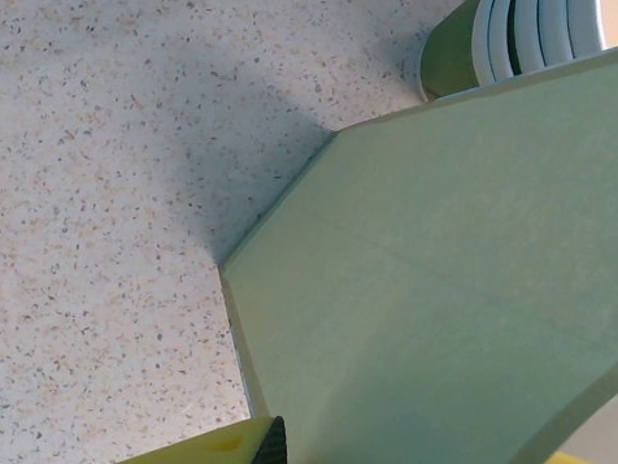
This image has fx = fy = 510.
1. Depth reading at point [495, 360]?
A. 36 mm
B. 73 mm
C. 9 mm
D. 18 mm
B.
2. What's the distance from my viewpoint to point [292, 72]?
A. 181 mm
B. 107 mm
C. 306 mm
C.
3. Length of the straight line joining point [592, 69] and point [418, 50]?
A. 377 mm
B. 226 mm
B.
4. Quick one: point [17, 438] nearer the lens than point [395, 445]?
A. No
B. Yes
A.
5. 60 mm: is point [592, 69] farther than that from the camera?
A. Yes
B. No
A.
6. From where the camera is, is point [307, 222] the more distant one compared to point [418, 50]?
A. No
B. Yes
A.
